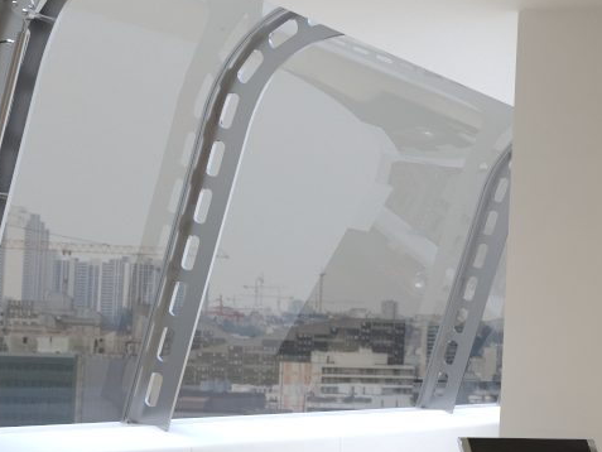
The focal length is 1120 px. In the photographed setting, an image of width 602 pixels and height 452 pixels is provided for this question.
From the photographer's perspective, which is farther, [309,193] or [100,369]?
[309,193]

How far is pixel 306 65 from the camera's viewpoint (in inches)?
284

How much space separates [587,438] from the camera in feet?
16.1

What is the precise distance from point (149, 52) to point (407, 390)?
4328 mm

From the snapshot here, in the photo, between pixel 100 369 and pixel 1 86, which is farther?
pixel 100 369

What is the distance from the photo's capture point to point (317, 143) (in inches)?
305

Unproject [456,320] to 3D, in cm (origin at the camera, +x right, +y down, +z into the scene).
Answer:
(136, 82, 971)

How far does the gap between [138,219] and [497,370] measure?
17.0 ft

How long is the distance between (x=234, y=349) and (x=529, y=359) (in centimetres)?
301

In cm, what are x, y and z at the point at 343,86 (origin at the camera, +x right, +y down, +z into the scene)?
(29, -93, 761)

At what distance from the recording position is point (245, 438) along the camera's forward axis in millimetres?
7216

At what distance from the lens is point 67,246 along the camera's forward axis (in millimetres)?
6346

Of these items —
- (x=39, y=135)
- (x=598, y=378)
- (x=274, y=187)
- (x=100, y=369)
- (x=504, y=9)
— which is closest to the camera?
(x=598, y=378)

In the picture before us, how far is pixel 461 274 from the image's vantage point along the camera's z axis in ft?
31.7

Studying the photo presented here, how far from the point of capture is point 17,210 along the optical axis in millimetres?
6031

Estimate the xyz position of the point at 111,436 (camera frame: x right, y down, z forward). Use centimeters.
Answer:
(-110, 122, 653)

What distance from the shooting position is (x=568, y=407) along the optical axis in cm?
496

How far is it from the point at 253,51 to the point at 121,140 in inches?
38.1

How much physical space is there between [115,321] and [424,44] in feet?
8.07

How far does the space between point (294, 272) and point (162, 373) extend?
1.40m

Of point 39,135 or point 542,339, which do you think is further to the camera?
point 39,135

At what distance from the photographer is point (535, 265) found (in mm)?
5098

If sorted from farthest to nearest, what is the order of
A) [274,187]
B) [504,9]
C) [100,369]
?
[274,187] > [100,369] > [504,9]
